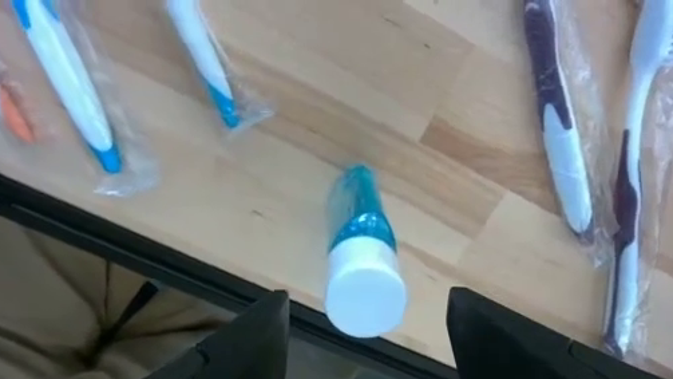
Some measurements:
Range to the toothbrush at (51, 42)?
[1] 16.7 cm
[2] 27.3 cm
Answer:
1
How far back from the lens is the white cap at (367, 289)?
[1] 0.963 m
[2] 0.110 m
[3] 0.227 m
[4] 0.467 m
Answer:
2
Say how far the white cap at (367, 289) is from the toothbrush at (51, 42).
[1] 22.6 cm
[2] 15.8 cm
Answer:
2
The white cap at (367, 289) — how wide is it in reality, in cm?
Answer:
2.0 cm
